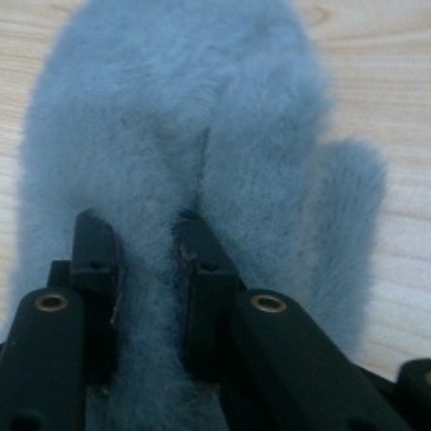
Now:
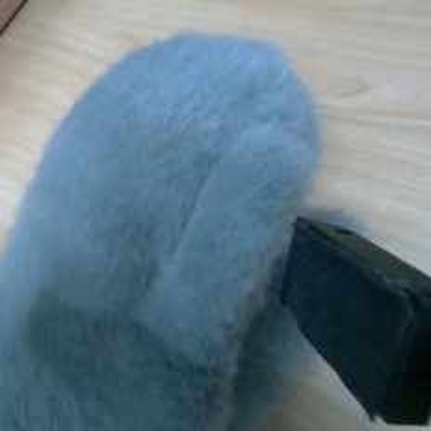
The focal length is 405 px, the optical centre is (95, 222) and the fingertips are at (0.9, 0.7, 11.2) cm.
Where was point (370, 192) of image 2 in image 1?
[367, 117]
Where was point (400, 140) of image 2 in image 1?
[378, 60]
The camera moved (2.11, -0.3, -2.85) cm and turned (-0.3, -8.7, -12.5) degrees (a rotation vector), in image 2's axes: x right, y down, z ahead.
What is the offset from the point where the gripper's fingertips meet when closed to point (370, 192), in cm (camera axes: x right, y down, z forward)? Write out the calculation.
In image 1: (367, 117)
Lens distortion: small
Corrected for the turn = (367, 117) rotated by (0.3, 8.7, 12.5) degrees = (487, 178)
Disparity in x = 487 - 370 = 117 px
Pixels from centre = 487 - 95 = 392 px
Depth = (focal length * move right - pixels from centre * move ahead) / disparity = (405 * 2.11 - 392 * (-2.85)) / 117 = (854.55 - (-1117.2)) / 117 = 1971.75 / 117 = 16.9 cm
Right of the camera = (x - centre x) * depth / focal length = (370 - 95) * 16.9 / 405 = 11.5 cm
Down from the camera = (y - centre y) * depth / focal length = (192 - 222) * 16.9 / 405 = -1.3 cm
Offset = (right, down, depth) - fingertips = (11.5, -1.3, 16.9) - (0.9, 0.7, 11.2) = (10.6, -2.0, 5.7) cm
Is that point where the fingertips would close? no
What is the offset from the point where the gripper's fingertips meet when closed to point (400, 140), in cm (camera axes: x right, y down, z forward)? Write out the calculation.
In image 1: (378, 60)
Lens distortion: small
Corrected for the turn = (378, 60) rotated by (0.3, 8.7, 12.5) degrees = (516, 116)
Disparity in x = 516 - 400 = 116 px
Pixels from centre = 516 - 95 = 421 px
Depth = (focal length * move right - pixels from centre * move ahead) / disparity = (405 * 2.11 - 421 * (-2.85)) / 116 = (854.55 - (-1199.85)) / 116 = 2054.4 / 116 = 17.7 cm
Right of the camera = (x - centre x) * depth / focal length = (400 - 95) * 17.7 / 405 = 13.3 cm
Down from the camera = (y - centre y) * depth / focal length = (140 - 222) * 17.7 / 405 = -3.6 cm
Offset = (right, down, depth) - fingertips = (13.3, -3.6, 17.7) - (0.9, 0.7, 11.2) = (12.4, -4.3, 6.5) cm
Is that point where the fingertips would close? no
